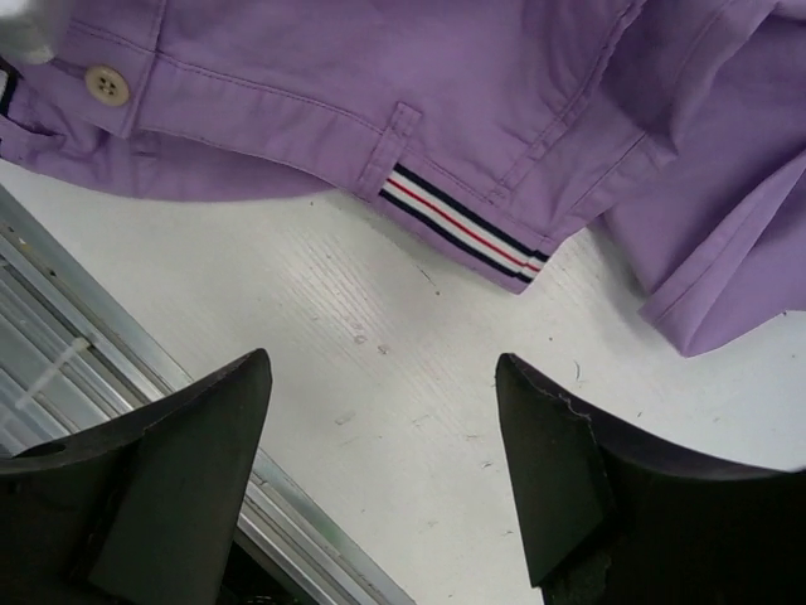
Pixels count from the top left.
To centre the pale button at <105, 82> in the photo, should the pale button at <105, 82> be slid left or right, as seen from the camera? right
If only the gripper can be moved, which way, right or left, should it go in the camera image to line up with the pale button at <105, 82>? left
